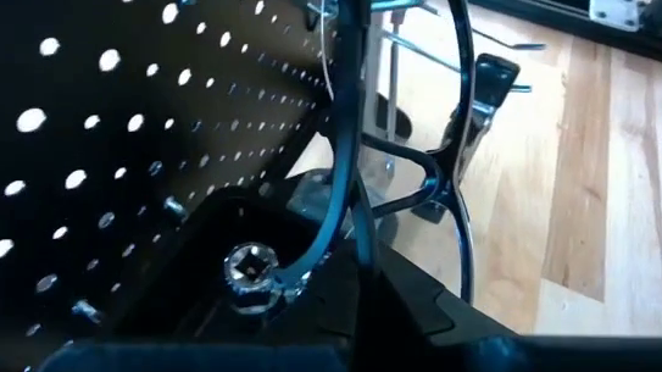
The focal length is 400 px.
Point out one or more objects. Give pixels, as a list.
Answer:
- clear glasses (424, 126)

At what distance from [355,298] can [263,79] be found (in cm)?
15.9

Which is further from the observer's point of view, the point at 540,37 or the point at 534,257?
the point at 540,37

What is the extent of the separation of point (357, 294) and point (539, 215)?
293mm

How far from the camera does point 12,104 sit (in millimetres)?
90

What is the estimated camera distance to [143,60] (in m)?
0.121

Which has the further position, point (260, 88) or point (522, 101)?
point (522, 101)

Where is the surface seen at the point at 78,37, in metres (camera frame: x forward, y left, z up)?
(0.098, 0.063, 0.037)

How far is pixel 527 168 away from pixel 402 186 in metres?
0.115

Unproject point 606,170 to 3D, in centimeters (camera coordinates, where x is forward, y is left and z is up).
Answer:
(34.8, -24.5, 1.4)

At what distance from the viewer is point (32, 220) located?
108mm

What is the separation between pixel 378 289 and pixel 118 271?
11.8 centimetres

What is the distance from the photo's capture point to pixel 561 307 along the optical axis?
272 mm

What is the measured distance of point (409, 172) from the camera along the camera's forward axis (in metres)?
0.330

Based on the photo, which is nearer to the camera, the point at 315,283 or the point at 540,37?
the point at 315,283

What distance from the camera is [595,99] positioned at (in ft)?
1.317

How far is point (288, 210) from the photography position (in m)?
0.178

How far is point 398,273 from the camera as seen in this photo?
0.081 m
